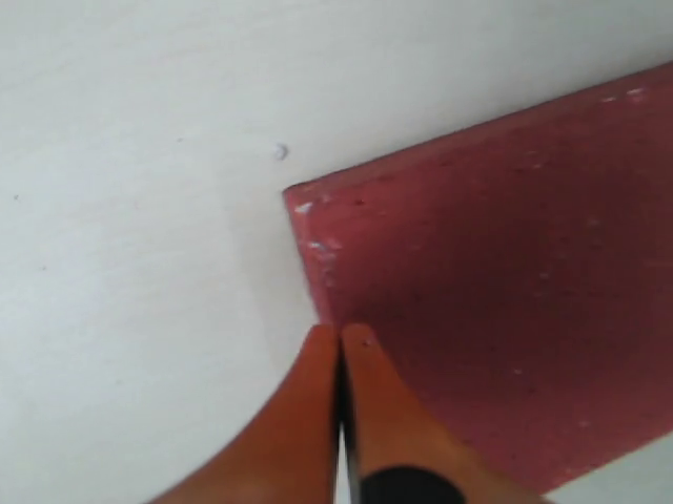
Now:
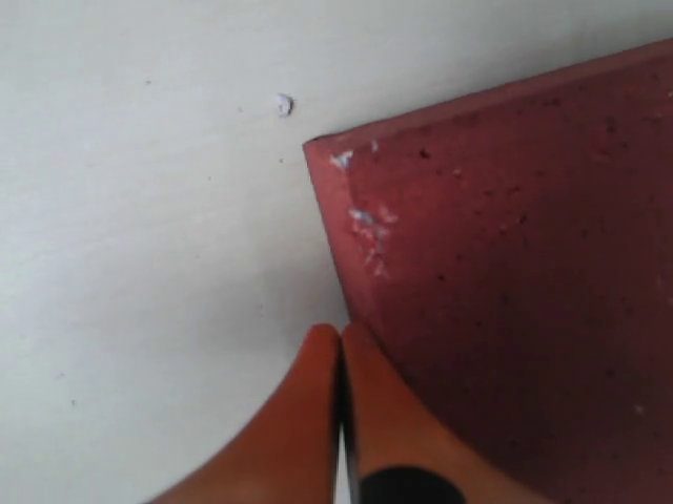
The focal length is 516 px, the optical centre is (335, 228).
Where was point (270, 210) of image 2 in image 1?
[271, 232]
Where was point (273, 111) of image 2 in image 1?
[271, 156]
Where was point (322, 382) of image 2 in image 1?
on the gripper
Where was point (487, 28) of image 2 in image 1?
[433, 87]
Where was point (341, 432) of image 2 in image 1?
on the gripper
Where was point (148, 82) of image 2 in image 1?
[176, 139]
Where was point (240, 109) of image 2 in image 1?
[245, 156]
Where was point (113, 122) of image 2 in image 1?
[150, 170]
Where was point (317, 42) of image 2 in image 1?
[302, 103]
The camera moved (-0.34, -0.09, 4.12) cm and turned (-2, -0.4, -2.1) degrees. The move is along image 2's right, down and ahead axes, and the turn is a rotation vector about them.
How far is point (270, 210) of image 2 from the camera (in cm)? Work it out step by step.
Same point in image 1: (271, 232)
Lens distortion: small
With the camera's turn undone = (271, 232) rotated by (2, 0.4, 2.1) degrees = (275, 212)
Parallax in x = 275 - 270 = 5 px, too small to triangulate
Depth ≈ 14.2 cm
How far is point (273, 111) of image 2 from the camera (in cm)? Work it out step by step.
Same point in image 1: (271, 156)
Lens distortion: small
With the camera's turn undone = (271, 156) rotated by (2, 0.4, 2.1) degrees = (277, 135)
Parallax in y = 135 - 111 = 24 px
Pixels from centre = 135 - 228 = -93 px
Depth = (focal length * move down - pixels from centre * move ahead) / parallax = (516 * (-0.09) - (-93) * 4.12) / 24 = (-46.44 - (-383.16)) / 24 = 336.72 / 24 = 14.0 cm
